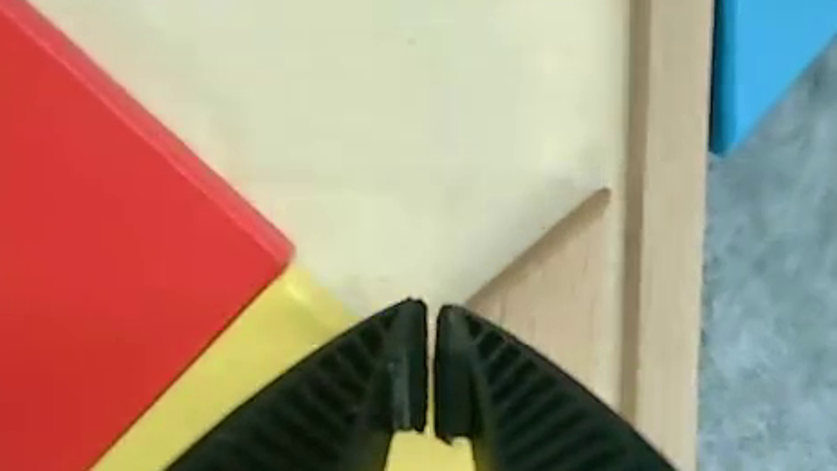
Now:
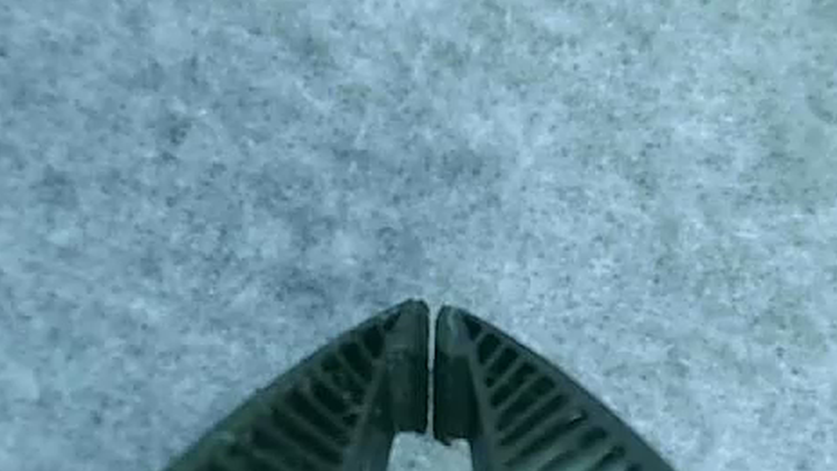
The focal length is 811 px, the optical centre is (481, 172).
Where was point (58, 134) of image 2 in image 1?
out of view
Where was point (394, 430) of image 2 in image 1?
on the gripper
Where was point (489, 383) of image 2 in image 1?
on the gripper
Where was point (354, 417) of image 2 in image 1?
on the gripper
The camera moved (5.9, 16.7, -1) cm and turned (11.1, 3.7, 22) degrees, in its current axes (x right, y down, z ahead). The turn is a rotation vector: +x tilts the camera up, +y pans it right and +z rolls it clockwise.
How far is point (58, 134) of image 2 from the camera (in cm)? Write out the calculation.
Match in image 1: out of view, so can't triangulate
Depth by eye ≈ 12.7 cm
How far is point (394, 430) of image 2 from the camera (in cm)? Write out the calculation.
Match in image 1: it moves with the camera, so can't triangulate
Depth by eye ≈ 11.4 cm
